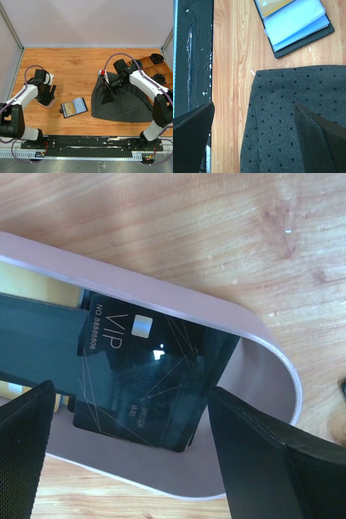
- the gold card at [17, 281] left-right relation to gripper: left
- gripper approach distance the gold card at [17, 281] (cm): 4
